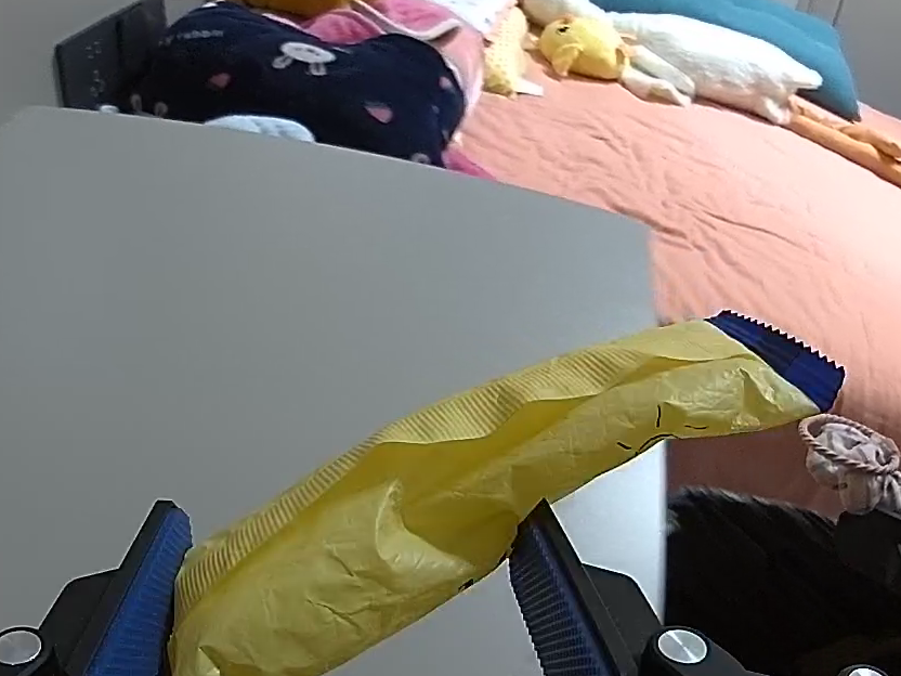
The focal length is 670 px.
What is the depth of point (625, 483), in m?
0.269
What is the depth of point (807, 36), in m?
1.471
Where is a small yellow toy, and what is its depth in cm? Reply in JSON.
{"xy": [575, 44], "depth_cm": 126.0}
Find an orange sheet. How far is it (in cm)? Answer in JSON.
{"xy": [714, 196], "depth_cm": 101.4}
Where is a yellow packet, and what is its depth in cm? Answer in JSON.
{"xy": [382, 534], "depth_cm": 9.8}
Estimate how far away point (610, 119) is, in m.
1.165
